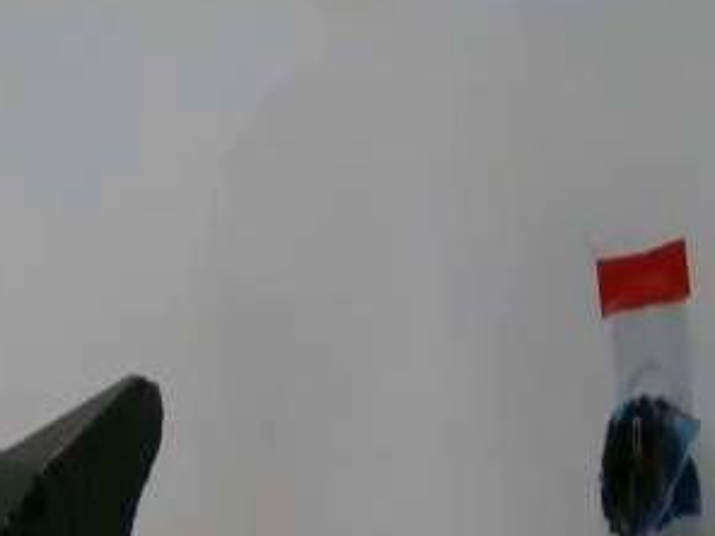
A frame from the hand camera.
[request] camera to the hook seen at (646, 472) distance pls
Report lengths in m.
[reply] 0.380 m
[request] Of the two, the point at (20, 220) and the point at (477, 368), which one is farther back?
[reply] the point at (20, 220)
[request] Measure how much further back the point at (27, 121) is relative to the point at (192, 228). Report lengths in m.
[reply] 0.144 m
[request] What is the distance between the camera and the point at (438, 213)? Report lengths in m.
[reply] 0.505 m
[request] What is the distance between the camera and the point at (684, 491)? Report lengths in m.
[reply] 0.369 m
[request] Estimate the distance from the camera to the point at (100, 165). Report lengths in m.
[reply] 0.713 m
